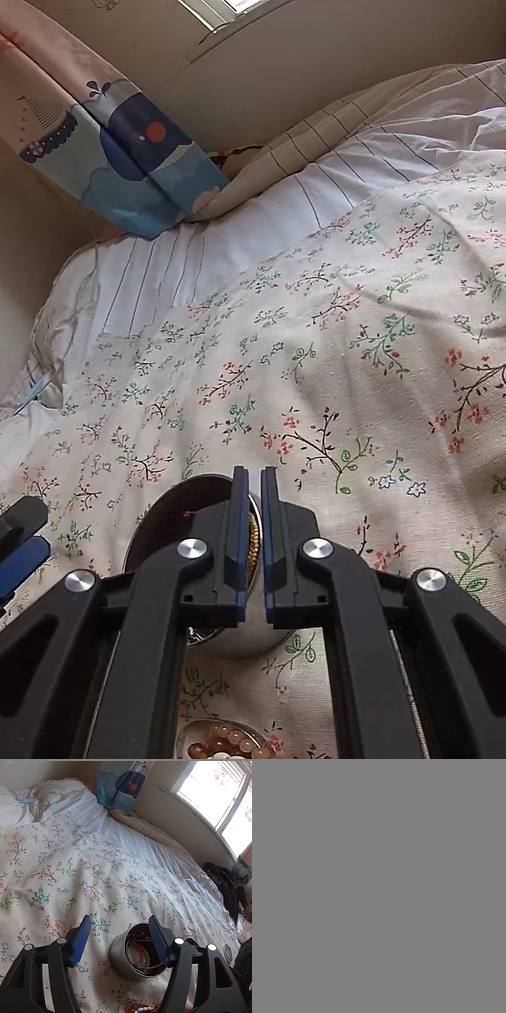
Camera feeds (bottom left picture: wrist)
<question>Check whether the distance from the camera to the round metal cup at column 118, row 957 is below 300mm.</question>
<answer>yes</answer>
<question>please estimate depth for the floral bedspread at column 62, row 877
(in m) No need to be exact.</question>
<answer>0.22m or so.</answer>
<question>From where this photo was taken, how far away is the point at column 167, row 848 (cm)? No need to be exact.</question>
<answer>Estimated at 74cm.</answer>
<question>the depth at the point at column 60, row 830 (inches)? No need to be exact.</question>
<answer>Looks like 13in.</answer>
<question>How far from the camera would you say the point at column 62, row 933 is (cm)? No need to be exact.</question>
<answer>16cm, roughly.</answer>
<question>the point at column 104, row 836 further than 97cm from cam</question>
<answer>no</answer>
